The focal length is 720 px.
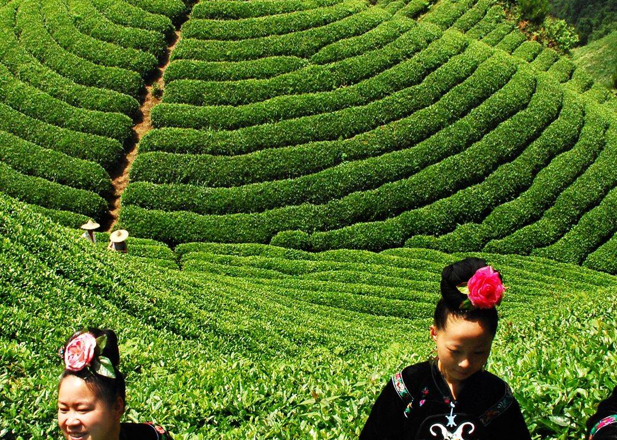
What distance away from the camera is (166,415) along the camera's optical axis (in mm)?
6558

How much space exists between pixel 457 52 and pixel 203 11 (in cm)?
1165

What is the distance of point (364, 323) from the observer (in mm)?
17713

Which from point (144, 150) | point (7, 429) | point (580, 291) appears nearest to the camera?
point (7, 429)

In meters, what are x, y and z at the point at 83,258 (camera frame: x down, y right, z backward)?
(0.69, -4.10, -12.95)

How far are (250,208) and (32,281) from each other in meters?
14.9

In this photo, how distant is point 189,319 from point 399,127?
1717 centimetres

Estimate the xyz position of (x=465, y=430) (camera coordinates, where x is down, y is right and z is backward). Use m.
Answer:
(1.03, 0.77, -3.53)

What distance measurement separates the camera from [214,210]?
82.9ft

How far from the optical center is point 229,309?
48.9 feet

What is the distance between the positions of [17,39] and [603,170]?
25648 mm

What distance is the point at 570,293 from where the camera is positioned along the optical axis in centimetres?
2072

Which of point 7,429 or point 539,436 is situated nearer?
point 539,436

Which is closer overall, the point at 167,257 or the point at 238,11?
the point at 167,257

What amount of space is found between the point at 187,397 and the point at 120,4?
1112 inches

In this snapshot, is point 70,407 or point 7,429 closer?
point 70,407

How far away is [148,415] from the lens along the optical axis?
6.47 metres

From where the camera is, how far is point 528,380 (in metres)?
5.43

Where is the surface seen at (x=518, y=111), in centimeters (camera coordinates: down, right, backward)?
(-469, 898, -3088)

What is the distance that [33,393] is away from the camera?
692 cm

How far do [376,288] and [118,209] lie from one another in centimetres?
1009

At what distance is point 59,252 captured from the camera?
12.3 metres

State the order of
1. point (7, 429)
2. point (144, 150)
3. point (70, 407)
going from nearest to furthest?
point (70, 407)
point (7, 429)
point (144, 150)
